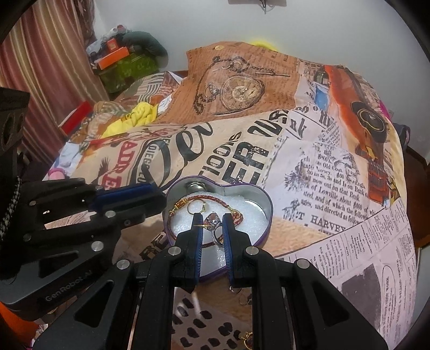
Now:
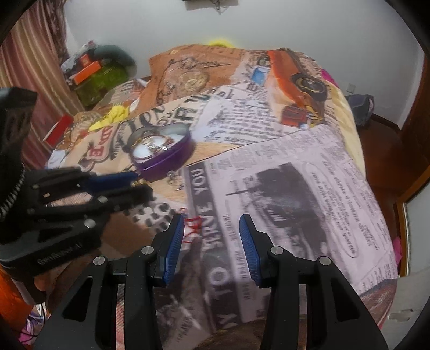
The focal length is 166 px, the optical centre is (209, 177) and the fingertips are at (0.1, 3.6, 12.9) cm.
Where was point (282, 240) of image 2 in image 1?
out of view
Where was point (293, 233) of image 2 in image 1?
out of view
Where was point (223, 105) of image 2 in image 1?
[304, 151]
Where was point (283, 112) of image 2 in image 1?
[370, 177]
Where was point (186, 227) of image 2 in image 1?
out of view
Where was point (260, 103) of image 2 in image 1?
[345, 156]
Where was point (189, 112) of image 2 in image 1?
[256, 153]
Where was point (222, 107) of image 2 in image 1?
[303, 154]
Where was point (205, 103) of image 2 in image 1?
[280, 142]
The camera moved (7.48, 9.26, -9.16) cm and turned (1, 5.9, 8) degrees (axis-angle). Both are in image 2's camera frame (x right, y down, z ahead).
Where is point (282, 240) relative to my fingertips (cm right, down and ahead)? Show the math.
Match in image 1: out of view, so can't triangulate
Depth: about 13.1 cm
Right of the camera: about 6.5 cm
Down from the camera: about 5.6 cm
From the fingertips = (right, down, depth) - fingertips = (6.5, 5.6, 13.1) - (0.1, 3.6, 12.9) = (6.4, 2.0, 0.2) cm
Between the fingers? no
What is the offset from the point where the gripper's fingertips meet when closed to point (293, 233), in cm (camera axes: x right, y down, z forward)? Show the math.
Match in image 1: out of view, so can't triangulate
Depth: about 13.6 cm
Right of the camera: about 7.9 cm
Down from the camera: about 5.3 cm
From the fingertips = (right, down, depth) - fingertips = (7.9, 5.3, 13.6) - (0.1, 3.6, 12.9) = (7.8, 1.7, 0.7) cm
Between the fingers? no
